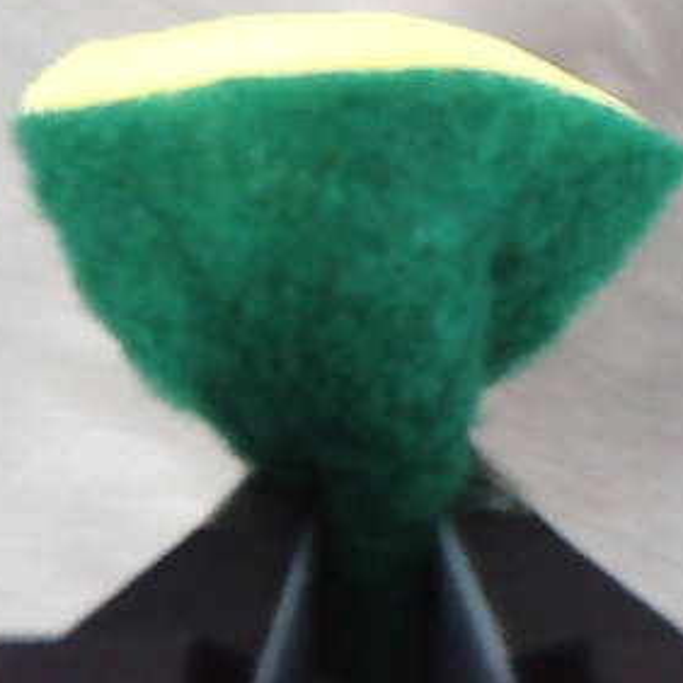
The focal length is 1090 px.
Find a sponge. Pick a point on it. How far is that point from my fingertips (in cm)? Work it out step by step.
Where the fingertips would meet: at (369, 430), depth ≈ 13.4 cm
Sponge: at (328, 221), depth ≈ 10.5 cm
Ahead = object depth − fingertip depth = 10.5 − 13.4 = -2.9 cm
Right of the fingertips ≈ -0.4 cm
Down from the fingertips ≈ -2.6 cm
Straight-line distance = √(ahead² + right² + down²) = √((-2.9)² + (-0.4)² + (-2.6)²) = 3.9 cm
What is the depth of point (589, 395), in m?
0.212
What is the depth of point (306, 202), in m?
0.105
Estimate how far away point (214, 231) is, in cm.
10.7
